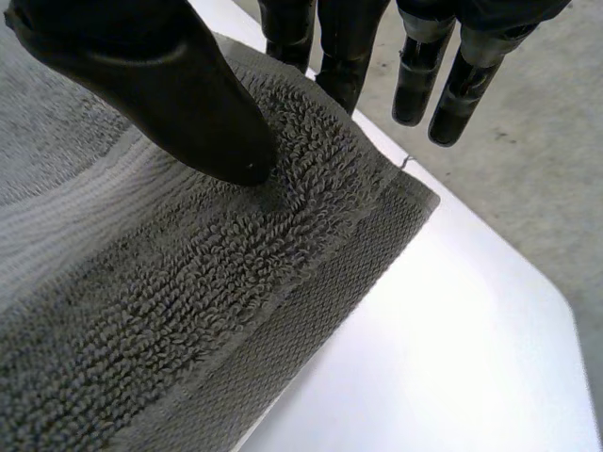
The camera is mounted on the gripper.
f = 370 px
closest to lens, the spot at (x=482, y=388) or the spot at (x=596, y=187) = spot at (x=482, y=388)
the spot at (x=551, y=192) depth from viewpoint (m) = 0.518
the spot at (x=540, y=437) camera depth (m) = 0.315
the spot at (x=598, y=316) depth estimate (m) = 0.538
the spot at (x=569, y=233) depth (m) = 0.522
